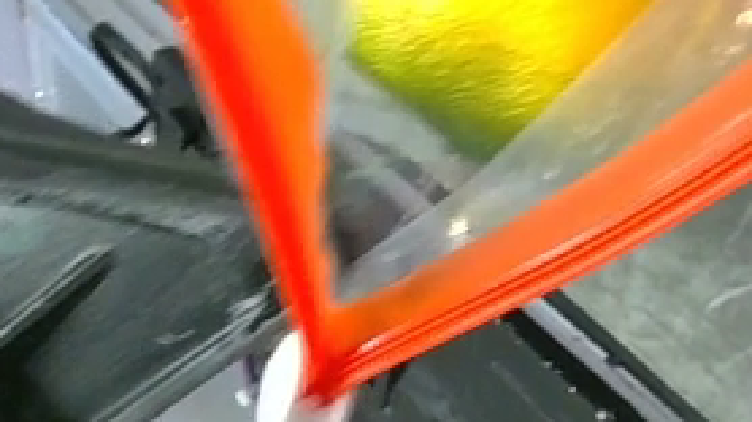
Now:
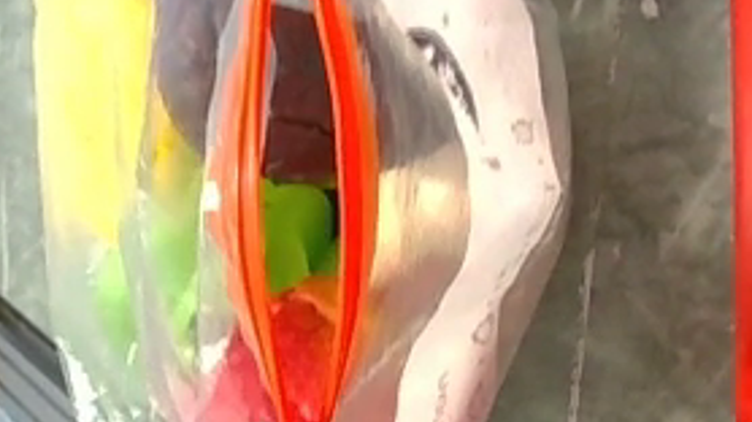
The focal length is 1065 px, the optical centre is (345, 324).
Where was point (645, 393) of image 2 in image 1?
out of view
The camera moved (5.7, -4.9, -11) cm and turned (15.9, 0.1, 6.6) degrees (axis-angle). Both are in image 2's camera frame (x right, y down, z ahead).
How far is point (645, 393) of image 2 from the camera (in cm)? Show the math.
In image 1: out of view, so can't triangulate
Estimated depth: about 27.8 cm
